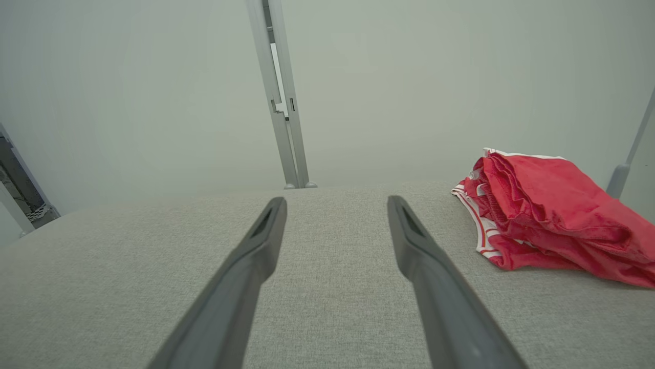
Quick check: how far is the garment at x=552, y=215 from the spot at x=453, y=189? roughly 19.1 cm
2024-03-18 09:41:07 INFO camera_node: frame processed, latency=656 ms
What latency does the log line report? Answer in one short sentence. The log line reports a latency of 656 ms.
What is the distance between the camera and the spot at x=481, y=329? roughly 5.5 cm
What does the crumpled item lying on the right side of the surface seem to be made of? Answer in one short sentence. It seems to be made of fabric.
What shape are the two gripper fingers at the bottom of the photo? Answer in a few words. Long and tapered
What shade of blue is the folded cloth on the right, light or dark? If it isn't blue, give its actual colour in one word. Red
